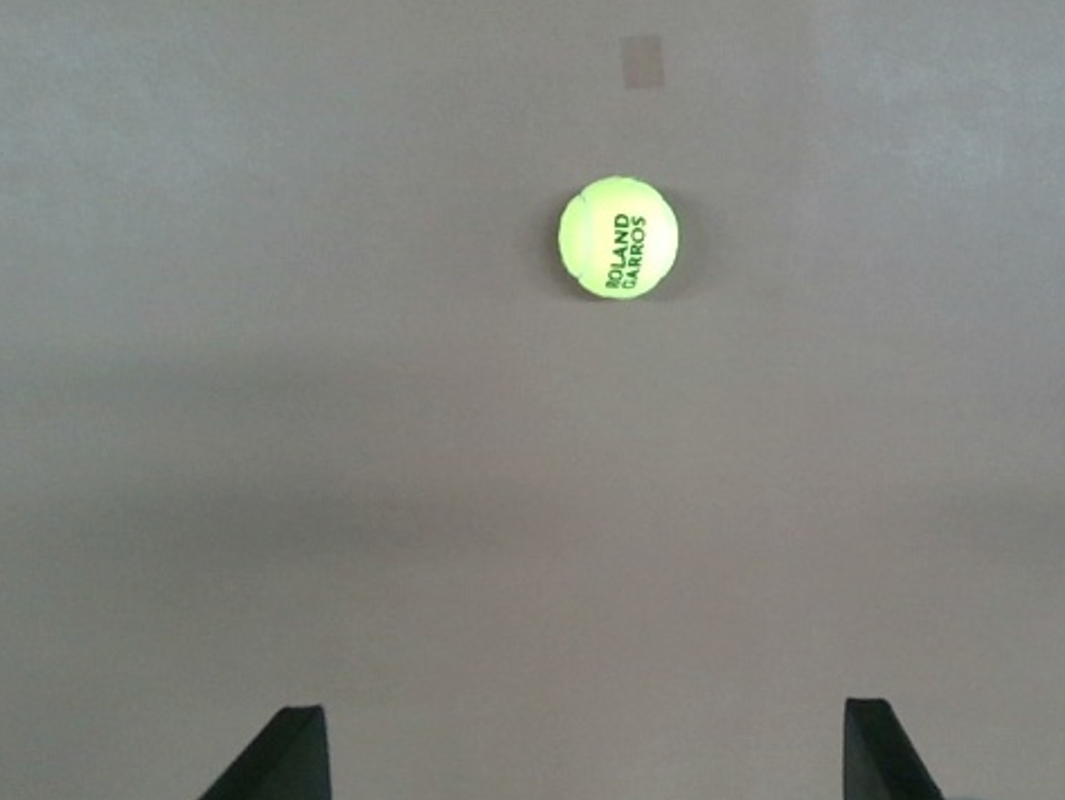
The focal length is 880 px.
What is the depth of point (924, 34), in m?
0.524
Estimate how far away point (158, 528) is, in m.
0.562
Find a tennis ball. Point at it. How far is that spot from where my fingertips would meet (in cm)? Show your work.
Where the fingertips would meet: pixel (591, 723), depth: about 16.4 cm
Tennis ball: pixel (618, 226), depth: about 47.7 cm
Forward = object depth - fingertip depth = 47.7 - 16.4 = 31.3 cm
Right of the fingertips: about -0.5 cm
Down from the fingertips: about -15.3 cm
Total distance = sqrt(forward^2 + right^2 + down^2) = sqrt(31.3^2 + (-0.5)^2 + (-15.3)^2) = 34.8 cm
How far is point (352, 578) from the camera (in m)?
0.573
